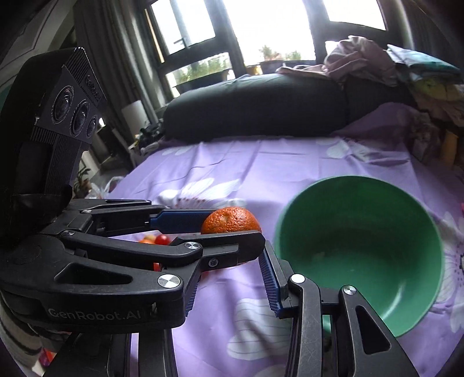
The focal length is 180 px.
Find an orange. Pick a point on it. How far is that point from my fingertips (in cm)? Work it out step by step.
Where the fingertips would meet: pixel (232, 248), depth ≈ 12.9 cm
Orange: pixel (232, 222), depth ≈ 10.6 cm
Forward = object depth - fingertip depth = 10.6 - 12.9 = -2.3 cm
Right of the fingertips ≈ 0.0 cm
Down from the fingertips ≈ -2.3 cm
Straight-line distance = √(forward² + right² + down²) = √((-2.3)² + 0.0² + (-2.3)²) = 3.3 cm
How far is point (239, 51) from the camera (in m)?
0.898
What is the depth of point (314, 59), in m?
0.832
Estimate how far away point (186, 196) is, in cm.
35.0
